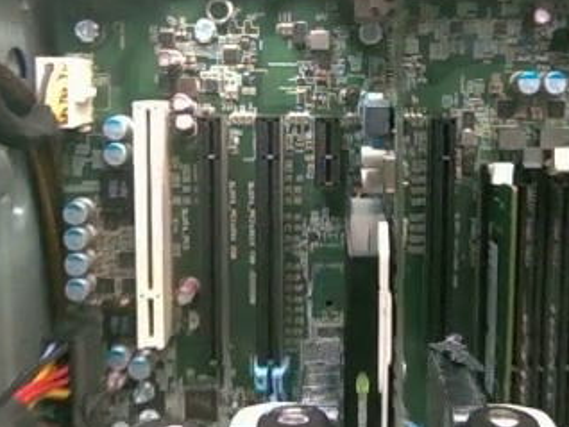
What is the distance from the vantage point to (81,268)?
0.847 feet

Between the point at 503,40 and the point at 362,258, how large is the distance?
11.1cm

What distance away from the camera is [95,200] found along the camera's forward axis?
260 millimetres

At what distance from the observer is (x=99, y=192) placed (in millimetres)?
259

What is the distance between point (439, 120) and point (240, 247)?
8.5 centimetres

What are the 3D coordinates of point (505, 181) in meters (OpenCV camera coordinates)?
(0.074, -0.011, 0.232)

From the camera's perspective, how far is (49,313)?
271mm

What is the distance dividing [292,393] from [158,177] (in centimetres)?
9.4

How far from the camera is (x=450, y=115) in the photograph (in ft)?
0.813

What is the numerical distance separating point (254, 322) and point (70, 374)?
6.4 cm

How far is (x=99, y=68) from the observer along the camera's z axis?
0.252m

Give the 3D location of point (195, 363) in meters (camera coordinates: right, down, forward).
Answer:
(-0.032, 0.054, 0.269)

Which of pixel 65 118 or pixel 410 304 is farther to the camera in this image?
pixel 410 304

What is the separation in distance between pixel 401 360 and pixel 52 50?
16.7 cm

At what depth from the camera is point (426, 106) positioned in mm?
248

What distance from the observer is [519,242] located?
252 millimetres

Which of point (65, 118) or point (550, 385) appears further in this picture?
point (550, 385)

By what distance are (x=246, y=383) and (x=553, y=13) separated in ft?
0.575

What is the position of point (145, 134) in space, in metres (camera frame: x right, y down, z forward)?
(-0.047, -0.027, 0.244)

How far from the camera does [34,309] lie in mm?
258
